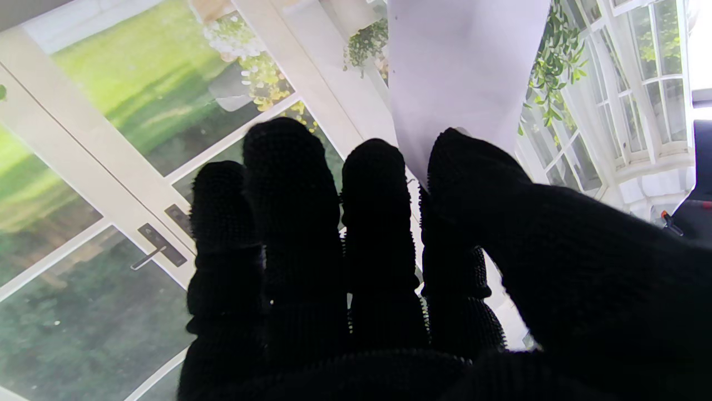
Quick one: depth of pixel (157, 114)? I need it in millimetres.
~385 mm

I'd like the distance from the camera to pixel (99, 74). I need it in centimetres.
~35.4 cm

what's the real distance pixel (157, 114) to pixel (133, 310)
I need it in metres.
~0.269 m

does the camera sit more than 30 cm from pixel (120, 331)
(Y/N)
Y

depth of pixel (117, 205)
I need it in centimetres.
~38.6 cm

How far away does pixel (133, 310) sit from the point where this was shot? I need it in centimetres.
~41.6 cm

